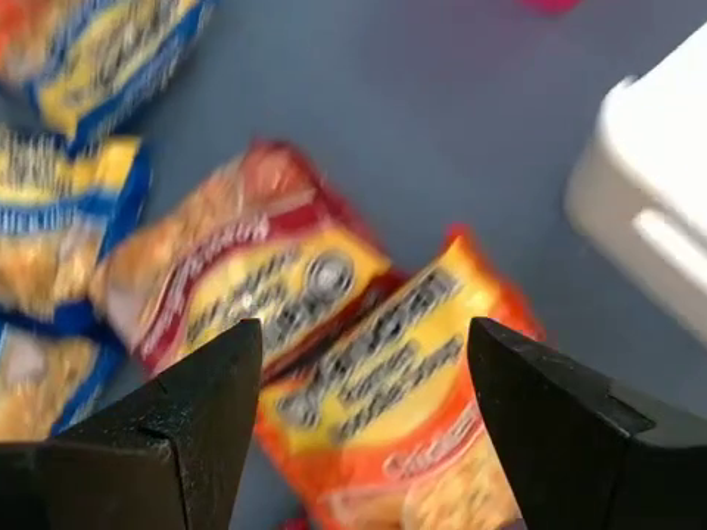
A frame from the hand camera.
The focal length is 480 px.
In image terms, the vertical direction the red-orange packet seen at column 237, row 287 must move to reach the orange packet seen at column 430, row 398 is down.
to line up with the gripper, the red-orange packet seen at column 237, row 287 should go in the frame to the right.
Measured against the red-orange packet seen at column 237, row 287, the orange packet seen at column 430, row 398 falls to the right in the image.
